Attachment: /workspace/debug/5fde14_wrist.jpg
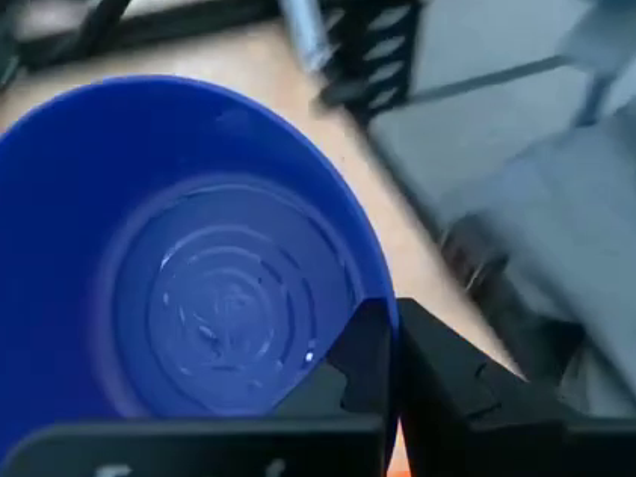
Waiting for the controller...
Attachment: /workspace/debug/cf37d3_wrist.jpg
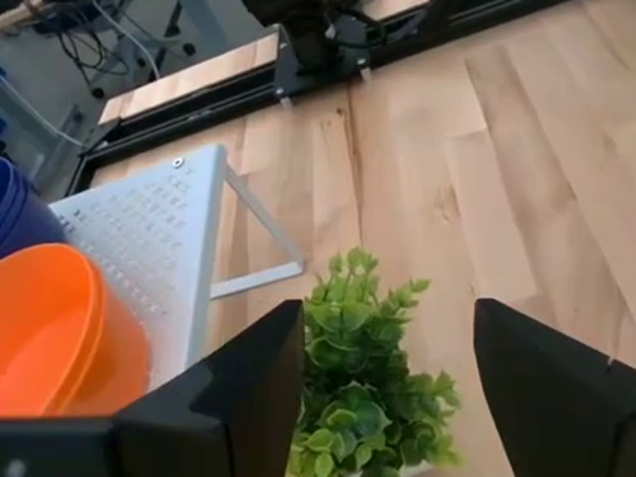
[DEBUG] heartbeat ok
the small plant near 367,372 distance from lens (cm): 22.6
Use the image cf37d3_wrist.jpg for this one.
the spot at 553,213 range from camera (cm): 39.0
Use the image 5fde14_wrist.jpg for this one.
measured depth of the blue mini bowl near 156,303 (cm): 14.7
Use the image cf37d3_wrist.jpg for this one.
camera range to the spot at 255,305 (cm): 45.3
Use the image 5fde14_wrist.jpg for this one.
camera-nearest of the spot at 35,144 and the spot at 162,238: spot at 35,144
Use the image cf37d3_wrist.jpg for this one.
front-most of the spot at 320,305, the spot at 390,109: spot at 320,305
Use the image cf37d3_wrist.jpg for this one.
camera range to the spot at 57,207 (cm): 38.4
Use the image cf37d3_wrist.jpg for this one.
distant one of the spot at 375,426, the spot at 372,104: spot at 372,104
